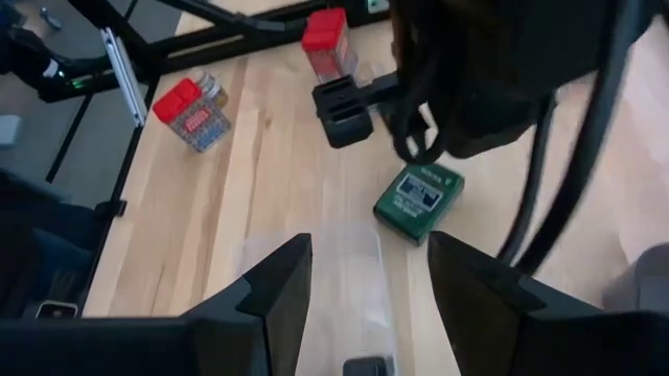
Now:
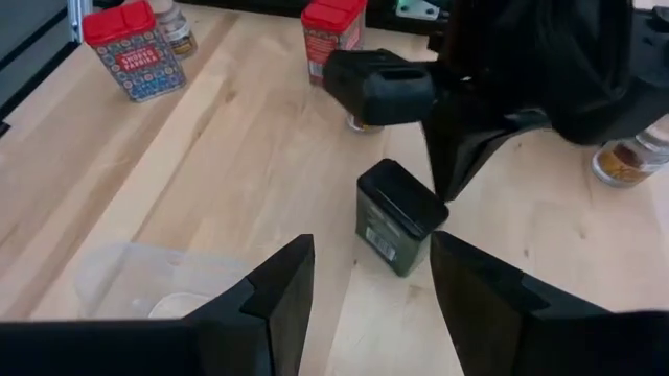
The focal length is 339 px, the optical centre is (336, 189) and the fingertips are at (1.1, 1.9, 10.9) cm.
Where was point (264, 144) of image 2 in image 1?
[307, 149]
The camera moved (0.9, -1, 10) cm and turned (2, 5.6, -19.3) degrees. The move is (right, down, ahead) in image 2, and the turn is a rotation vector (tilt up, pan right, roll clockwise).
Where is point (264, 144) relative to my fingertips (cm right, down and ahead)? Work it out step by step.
Match in image 1: (307, 149)
Lens distortion: small
Corrected for the turn = (307, 149) rotated by (-2, -5.6, 19.3) degrees = (287, 147)
Shift in x = 287 - 264 = 23 px
Pixels from centre = 287 - 336 = -49 px
Depth = (focal length × move right - pixels from centre × move ahead) / shift = (339 × 0.9 - (-49) × 10) / 23 = (305.1 - (-490)) / 23 = 795.1 / 23 = 34.6 cm
Right of the camera = (x - centre x) × depth / focal length = (264 - 336) × 34.6 / 339 = -7.3 cm
Down from the camera = (y - centre y) × depth / focal length = (144 - 189) × 34.6 / 339 = -4.6 cm
From the fingertips = (right, down, depth) - fingertips = (-7.3, -4.6, 34.6) - (1.1, 1.9, 10.9) = (-8.4, -6.5, 23.7) cm
If I closed now, would that point be between the fingertips? no
